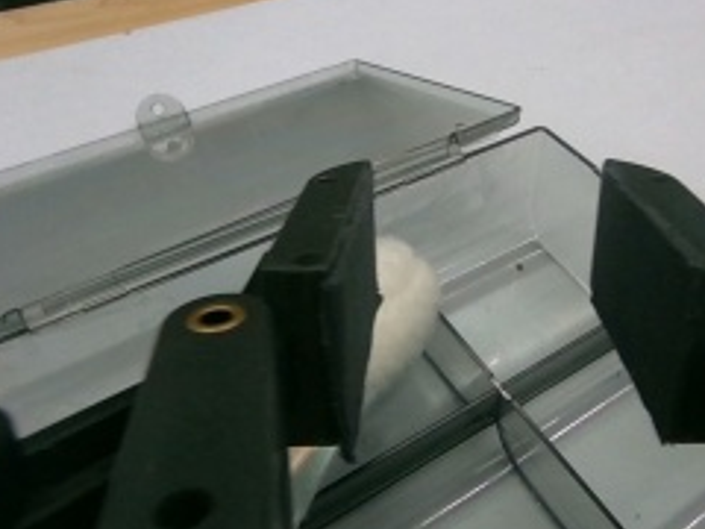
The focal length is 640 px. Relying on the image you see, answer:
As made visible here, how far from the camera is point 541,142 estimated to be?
0.651 ft

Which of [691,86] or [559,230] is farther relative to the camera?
[691,86]

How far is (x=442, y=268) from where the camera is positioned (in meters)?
0.21

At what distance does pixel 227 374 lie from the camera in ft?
0.23

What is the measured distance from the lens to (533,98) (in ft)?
0.94

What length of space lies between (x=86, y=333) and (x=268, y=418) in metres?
0.12

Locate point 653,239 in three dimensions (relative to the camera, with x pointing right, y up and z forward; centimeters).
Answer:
(4.0, 0.3, 8.0)

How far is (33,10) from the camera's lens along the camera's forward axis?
16.06 inches

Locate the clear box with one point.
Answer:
(259, 207)

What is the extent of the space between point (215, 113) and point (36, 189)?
3.00 inches

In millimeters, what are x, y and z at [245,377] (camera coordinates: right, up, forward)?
(-11, -12, 68)

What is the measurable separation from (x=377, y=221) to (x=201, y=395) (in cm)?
12.7

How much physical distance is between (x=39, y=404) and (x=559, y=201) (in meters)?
0.16

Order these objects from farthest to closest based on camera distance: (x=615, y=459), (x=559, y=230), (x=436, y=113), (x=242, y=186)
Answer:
(x=436, y=113)
(x=242, y=186)
(x=559, y=230)
(x=615, y=459)

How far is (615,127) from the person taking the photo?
27.0 cm

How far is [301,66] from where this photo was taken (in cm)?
31.6

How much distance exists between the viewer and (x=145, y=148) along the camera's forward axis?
0.28 metres

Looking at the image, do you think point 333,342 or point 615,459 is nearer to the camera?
point 333,342
